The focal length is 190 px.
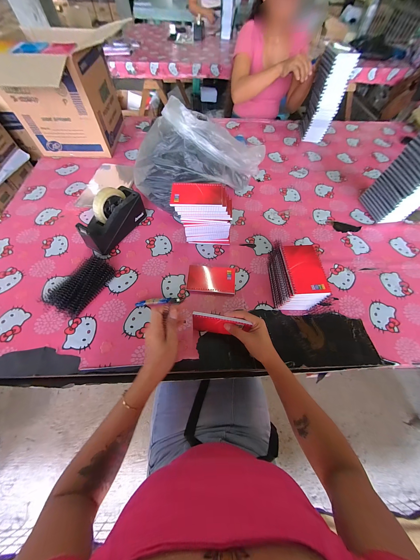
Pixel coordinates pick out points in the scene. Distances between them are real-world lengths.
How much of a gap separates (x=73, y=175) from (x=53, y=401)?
1.320 meters

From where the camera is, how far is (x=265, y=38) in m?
0.903

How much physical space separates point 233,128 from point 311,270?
38.16 inches

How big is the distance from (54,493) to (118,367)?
197 mm

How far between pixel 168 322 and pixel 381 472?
1775 mm

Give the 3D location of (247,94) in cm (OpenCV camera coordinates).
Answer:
(19.0, -93.1, 95.8)

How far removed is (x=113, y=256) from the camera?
0.593 metres

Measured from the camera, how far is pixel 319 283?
429 millimetres

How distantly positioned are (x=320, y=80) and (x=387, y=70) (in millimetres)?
1761

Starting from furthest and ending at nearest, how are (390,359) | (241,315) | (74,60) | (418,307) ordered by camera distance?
(74,60), (418,307), (390,359), (241,315)

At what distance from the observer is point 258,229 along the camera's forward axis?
2.154 feet

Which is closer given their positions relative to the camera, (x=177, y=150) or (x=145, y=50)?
(x=177, y=150)

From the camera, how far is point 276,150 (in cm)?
91.4

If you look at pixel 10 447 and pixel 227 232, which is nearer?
pixel 227 232

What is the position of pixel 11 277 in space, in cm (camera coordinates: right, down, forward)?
(-57.1, -0.7, 55.0)

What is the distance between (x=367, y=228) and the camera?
676 millimetres

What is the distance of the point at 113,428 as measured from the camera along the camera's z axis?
0.331 metres

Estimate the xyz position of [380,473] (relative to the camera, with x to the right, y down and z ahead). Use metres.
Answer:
(1.049, 1.187, 1.174)

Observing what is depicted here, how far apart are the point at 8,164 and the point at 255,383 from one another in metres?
2.615

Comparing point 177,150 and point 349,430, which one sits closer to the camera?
point 177,150

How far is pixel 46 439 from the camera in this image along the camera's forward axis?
3.604 feet

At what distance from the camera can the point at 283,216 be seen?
69.5 cm

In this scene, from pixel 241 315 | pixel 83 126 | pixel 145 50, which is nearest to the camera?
pixel 241 315
